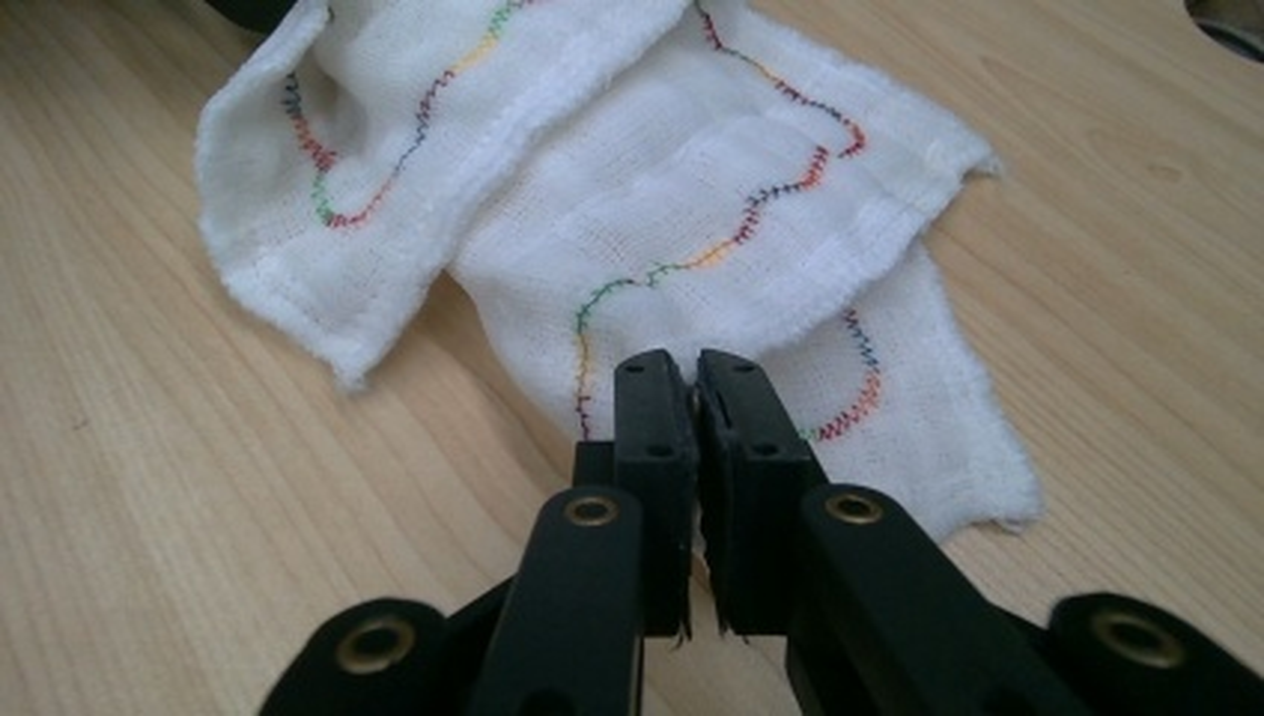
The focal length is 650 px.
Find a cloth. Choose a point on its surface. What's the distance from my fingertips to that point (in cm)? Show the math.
Where the fingertips would meet: pixel (682, 395), depth ~ 11.2 cm
Cloth: pixel (687, 213), depth ~ 13.9 cm
Ahead = object depth - fingertip depth = 13.9 - 11.2 = 2.7 cm
Right of the fingertips ~ 0.3 cm
Down from the fingertips ~ -3.7 cm
Straight-line distance = sqrt(ahead**2 + right**2 + down**2) = sqrt(2.7**2 + 0.3**2 + (-3.7)**2) = 4.6 cm
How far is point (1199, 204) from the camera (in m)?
0.183
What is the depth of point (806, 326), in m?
0.125
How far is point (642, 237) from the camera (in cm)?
13.1
